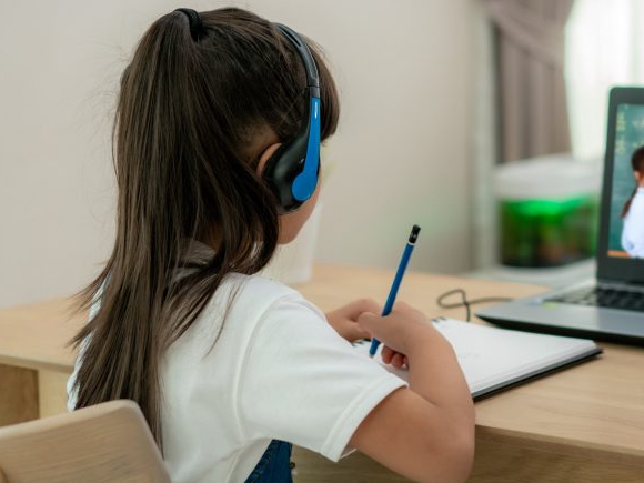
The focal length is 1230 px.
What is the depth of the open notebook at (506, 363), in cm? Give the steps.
Opposite edges: (431, 323), (601, 351)
True span ≈ 18.3 cm
Span in the image = √((601 − 431)² + (351 − 323)²) = 172 px
Depth = focal length × true span ÷ span in the image = 1230 × 18.3 ÷ 172 = 130.9 cm
